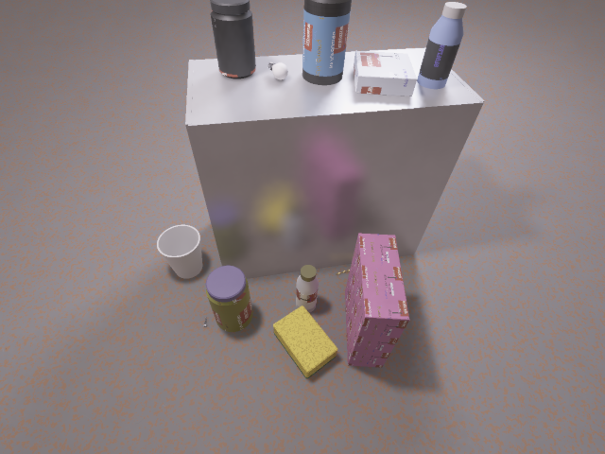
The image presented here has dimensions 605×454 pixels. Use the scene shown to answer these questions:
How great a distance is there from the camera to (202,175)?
21.32 inches

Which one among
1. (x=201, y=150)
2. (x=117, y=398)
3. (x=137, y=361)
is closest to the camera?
(x=201, y=150)

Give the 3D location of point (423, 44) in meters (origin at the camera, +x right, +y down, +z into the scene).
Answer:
(0.599, -0.905, 1.703)

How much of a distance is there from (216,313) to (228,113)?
363mm

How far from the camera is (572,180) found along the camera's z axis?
1.045 m

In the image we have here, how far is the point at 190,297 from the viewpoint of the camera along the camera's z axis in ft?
2.448

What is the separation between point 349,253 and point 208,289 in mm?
331

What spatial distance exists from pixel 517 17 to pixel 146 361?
2.550m

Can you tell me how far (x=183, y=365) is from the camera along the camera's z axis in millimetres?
651

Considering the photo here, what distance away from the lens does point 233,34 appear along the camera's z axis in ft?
1.677

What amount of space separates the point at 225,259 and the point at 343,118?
377 mm

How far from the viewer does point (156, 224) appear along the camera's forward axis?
881 millimetres

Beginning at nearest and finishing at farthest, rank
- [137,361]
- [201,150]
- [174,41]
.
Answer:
[201,150] < [137,361] < [174,41]

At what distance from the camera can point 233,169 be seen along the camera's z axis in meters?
0.544

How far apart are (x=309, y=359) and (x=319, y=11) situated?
56.4 cm

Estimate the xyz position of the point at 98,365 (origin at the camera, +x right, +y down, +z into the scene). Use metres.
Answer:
(-0.384, 0.261, 0.646)

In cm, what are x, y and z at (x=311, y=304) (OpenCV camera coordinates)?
(1.8, 15.8, 70.4)

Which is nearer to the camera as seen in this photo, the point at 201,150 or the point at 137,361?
the point at 201,150

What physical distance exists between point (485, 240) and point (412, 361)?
1.310 feet

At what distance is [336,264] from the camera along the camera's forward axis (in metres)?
0.807

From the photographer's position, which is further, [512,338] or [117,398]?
[512,338]

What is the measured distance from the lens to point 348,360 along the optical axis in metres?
0.654
